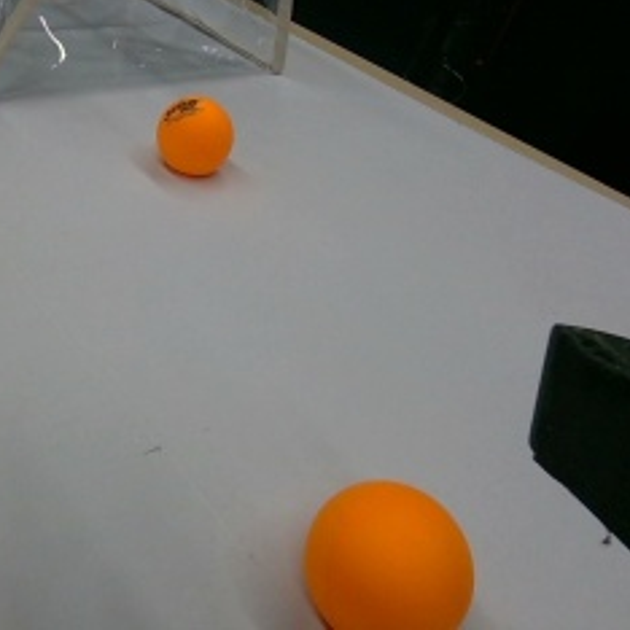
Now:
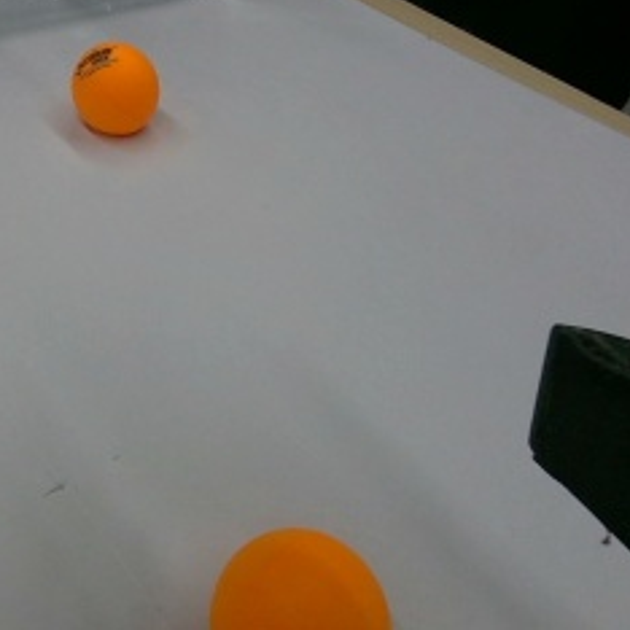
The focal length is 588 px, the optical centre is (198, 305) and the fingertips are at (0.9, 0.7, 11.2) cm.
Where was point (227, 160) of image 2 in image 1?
[289, 204]
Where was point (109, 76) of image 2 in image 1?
[193, 123]
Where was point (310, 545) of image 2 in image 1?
[400, 494]
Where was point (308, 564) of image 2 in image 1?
[400, 504]
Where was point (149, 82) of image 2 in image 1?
[226, 131]
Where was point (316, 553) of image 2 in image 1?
[406, 497]
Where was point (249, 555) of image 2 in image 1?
[342, 499]
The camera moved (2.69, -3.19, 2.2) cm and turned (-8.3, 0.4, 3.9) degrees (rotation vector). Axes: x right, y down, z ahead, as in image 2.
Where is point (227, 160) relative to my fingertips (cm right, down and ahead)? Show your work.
Same point in image 1: (289, 204)
Lens distortion: small
With the camera's turn undone = (289, 204) rotated by (8.3, -0.4, -3.9) degrees = (278, 107)
Parallax in y = 107 - 160 = -53 px
Pixels from centre = 107 - 305 = -198 px
Depth = (focal length · move down - pixels from centre · move ahead) / parallax = (588 · (-3.19) - (-198) · 2.2) / (-53) = (-1875.72 - (-435.6)) / (-53) = -1440.12 / (-53) = 27.2 cm
Right of the camera = (x - centre x) · depth / focal length = (227 - 198) · 27.2 / 588 = 1.3 cm
Down from the camera = (y - centre y) · depth / focal length = (160 - 305) · 27.2 / 588 = -6.7 cm
From the fingertips = (right, down, depth) - fingertips = (1.3, -6.7, 27.2) - (0.9, 0.7, 11.2) = (0.4, -7.4, 16.0) cm
Between the fingers? no
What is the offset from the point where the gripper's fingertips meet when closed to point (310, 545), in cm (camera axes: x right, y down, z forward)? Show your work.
Same point in image 1: (400, 494)
Lens distortion: small
With the camera's turn undone = (400, 494) rotated by (8.3, -0.4, -3.9) degrees = (398, 390)
Parallax in y = 390 - 545 = -155 px
Pixels from centre = 390 - 305 = 85 px
Depth = (focal length · move down - pixels from centre · move ahead) / parallax = (588 · (-3.19) - 85 · 2.2) / (-155) = (-1875.72 - 187) / (-155) = -2062.72 / (-155) = 13.3 cm
Right of the camera = (x - centre x) · depth / focal length = (310 - 198) · 13.3 / 588 = 2.5 cm
Down from the camera = (y - centre y) · depth / focal length = (545 - 305) · 13.3 / 588 = 5.4 cm
From the fingertips = (right, down, depth) - fingertips = (2.5, 5.4, 13.3) - (0.9, 0.7, 11.2) = (1.6, 4.7, 2.1) cm
Between the fingers? no
